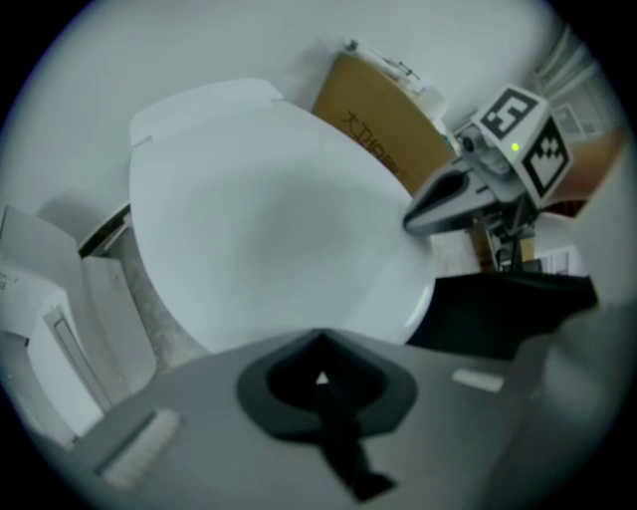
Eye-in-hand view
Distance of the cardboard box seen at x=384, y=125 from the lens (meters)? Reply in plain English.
Measured from the camera, the cardboard box seen at x=384, y=125 is 0.418 meters away.
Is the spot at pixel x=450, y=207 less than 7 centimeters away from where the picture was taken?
No.
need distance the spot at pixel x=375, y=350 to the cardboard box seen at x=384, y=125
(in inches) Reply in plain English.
As the crow flies, the spot at pixel x=375, y=350 to the cardboard box seen at x=384, y=125 is 26.5 inches.
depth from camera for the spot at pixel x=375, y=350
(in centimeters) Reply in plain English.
The depth of the spot at pixel x=375, y=350 is 7.1 centimeters.
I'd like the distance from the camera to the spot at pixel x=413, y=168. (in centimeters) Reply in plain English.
Measured from the camera, the spot at pixel x=413, y=168 is 44.3 centimeters away.
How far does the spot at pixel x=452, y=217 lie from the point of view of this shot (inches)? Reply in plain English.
Measured from the camera, the spot at pixel x=452, y=217 is 4.5 inches away.
